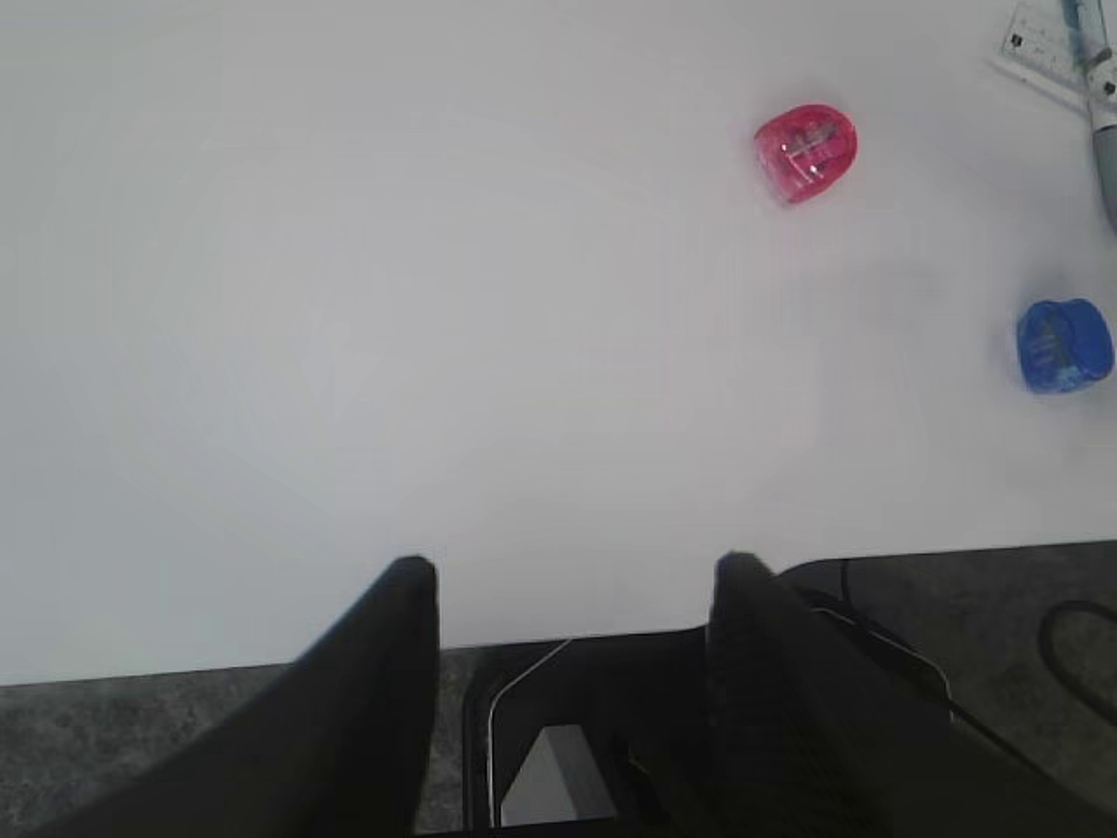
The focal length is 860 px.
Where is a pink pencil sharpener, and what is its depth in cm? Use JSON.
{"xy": [808, 147], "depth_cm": 36.9}
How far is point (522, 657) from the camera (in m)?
0.858
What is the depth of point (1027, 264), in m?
0.394
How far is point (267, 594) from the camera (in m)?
0.329
